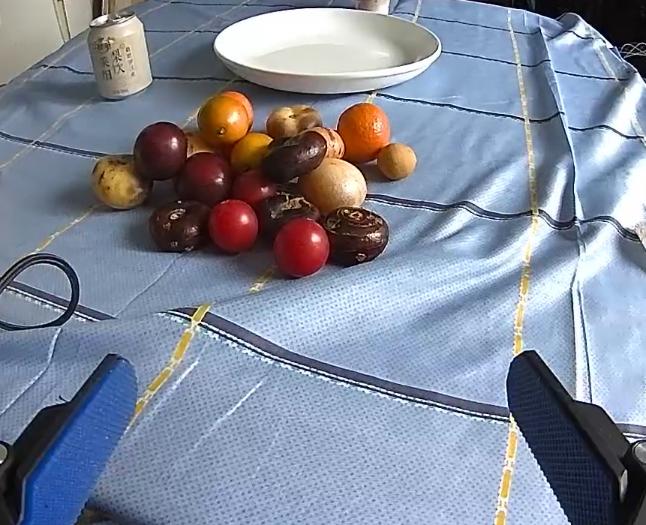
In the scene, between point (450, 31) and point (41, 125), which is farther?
point (450, 31)

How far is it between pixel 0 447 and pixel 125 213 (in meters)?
0.268

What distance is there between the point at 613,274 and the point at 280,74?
324 mm

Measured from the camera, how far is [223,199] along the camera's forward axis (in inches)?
11.90

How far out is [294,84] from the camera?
1.332 ft

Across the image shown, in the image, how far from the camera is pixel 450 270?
0.265m

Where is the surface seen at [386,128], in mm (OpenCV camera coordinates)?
(48, -101, 339)

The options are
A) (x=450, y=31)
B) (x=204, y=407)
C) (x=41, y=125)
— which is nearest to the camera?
(x=204, y=407)

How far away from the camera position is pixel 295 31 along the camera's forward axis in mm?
556

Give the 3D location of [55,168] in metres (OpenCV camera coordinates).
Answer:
(-0.243, -0.081, 0.363)

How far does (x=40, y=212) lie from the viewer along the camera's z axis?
0.314 m

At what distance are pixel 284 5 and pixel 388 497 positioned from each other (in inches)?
30.11

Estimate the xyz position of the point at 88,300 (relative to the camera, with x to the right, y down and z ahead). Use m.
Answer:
(-0.133, 0.023, 0.240)

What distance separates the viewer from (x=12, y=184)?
0.347 m

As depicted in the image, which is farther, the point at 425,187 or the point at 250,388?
the point at 425,187

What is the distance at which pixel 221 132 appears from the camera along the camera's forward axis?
0.311 metres

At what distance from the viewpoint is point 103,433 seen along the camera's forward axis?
3.62 inches

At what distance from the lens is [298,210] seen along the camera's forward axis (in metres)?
0.286

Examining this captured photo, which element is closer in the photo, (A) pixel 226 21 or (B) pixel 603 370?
(B) pixel 603 370

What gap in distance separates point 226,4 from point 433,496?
81.6 centimetres

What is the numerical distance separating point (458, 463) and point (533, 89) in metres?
0.443

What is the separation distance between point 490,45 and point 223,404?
59.7cm

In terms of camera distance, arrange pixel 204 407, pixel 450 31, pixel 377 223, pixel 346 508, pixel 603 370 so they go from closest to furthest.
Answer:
pixel 346 508 < pixel 204 407 < pixel 603 370 < pixel 377 223 < pixel 450 31
